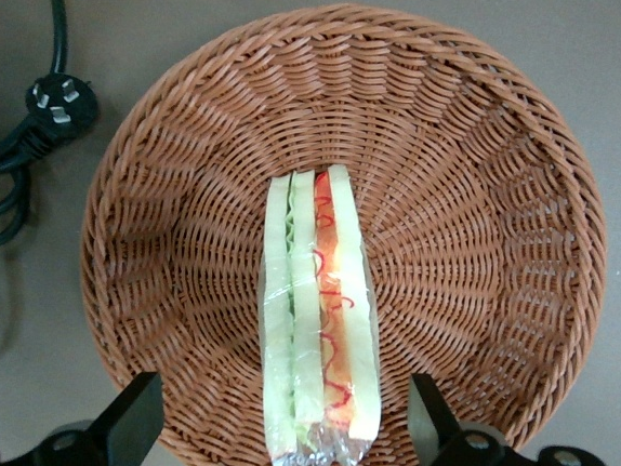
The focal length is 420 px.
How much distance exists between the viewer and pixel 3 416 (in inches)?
12.50

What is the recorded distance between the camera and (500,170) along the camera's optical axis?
24.6 cm

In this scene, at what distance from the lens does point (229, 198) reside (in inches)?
10.47

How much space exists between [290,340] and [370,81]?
0.151 metres

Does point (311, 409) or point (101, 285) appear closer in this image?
point (311, 409)

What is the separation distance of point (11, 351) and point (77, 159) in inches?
6.02

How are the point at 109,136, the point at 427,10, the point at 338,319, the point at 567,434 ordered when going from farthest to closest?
the point at 567,434
the point at 109,136
the point at 427,10
the point at 338,319

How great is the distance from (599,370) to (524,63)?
220mm

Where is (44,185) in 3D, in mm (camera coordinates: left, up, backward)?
(180, 32, -287)

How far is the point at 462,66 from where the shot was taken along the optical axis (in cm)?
20.9

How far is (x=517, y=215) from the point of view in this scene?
0.251 metres

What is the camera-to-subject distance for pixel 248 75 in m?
0.232

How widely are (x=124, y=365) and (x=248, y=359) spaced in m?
0.078

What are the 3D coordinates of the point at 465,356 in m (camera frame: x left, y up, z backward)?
(-0.105, -0.084, -0.279)

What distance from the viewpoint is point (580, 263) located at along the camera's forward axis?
22.0 cm

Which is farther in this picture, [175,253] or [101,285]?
[175,253]

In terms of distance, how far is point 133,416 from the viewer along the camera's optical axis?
124 mm

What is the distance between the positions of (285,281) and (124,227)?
0.105m

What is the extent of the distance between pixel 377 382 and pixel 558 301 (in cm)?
13.0

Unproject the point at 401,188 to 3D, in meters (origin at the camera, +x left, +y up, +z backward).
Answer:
(-0.056, 0.027, -0.258)

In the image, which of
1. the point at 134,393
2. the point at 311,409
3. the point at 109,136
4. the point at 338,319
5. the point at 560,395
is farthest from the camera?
the point at 109,136

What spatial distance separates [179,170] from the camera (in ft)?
0.848

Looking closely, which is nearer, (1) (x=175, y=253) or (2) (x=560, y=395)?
(2) (x=560, y=395)
